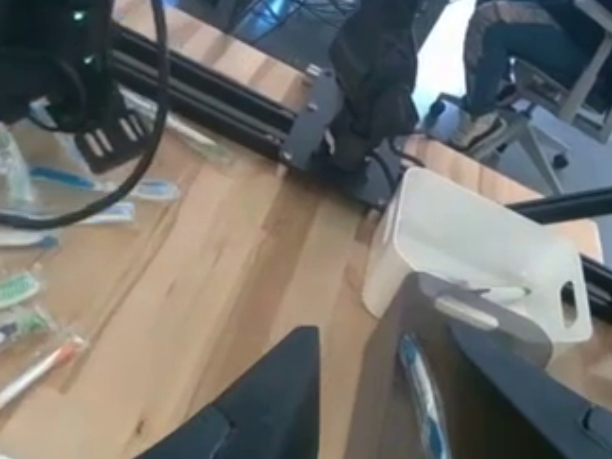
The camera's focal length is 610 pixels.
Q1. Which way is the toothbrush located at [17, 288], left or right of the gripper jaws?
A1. Left

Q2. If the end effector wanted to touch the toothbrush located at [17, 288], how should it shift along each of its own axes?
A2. Left: 23.3 cm, down: 12.4 cm, forward: 29.0 cm

